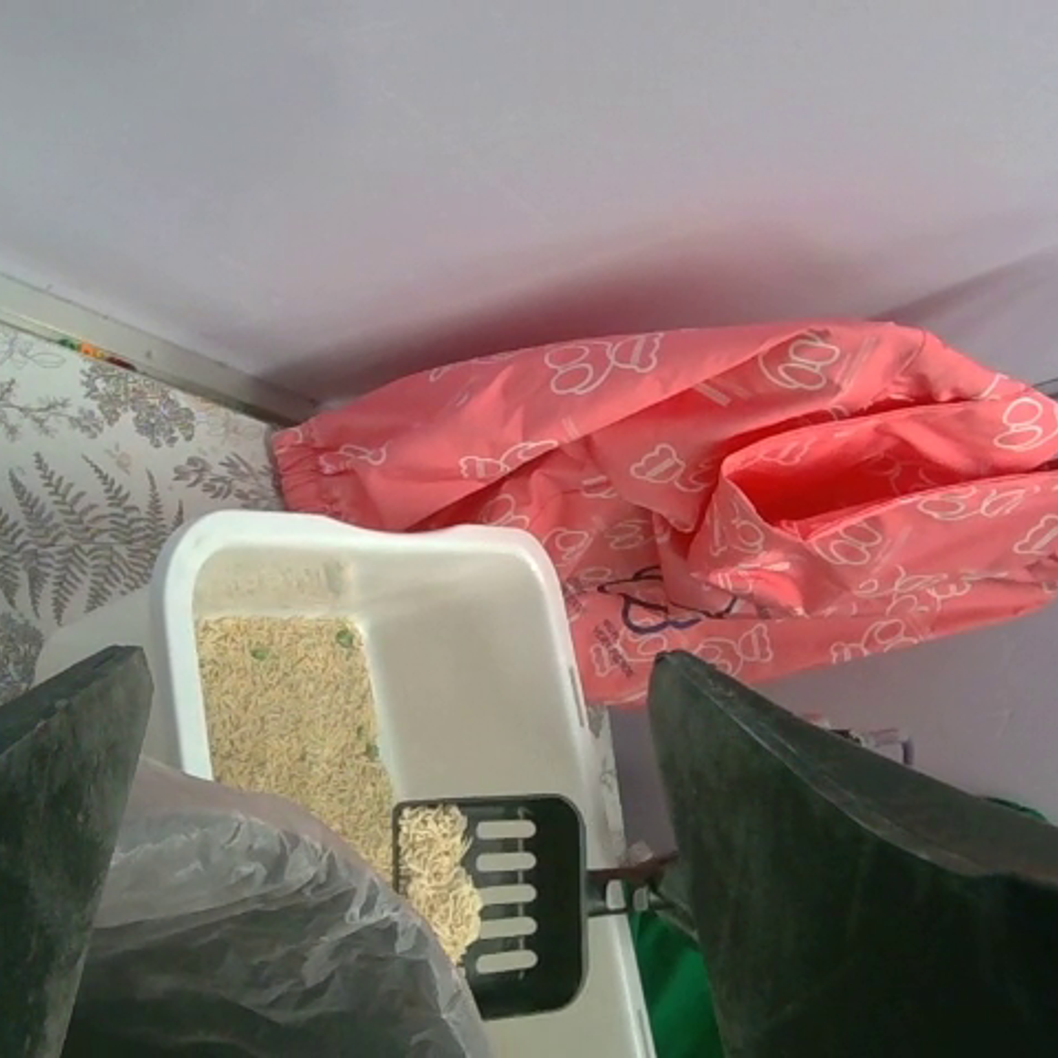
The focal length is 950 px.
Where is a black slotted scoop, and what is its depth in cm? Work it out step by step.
Pixel: (527, 957)
Endpoints: (462, 799), (563, 1005)
Apparent size = sqrt((563 - 462)**2 + (1005 - 799)**2) = 229 px
Physical size ~ 10.9 cm
Depth = focal length * physical size / apparent size = 950 * 10.9 / 229 = 45.2 cm
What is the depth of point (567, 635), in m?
0.599
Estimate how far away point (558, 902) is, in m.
0.462
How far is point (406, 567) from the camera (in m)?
0.540
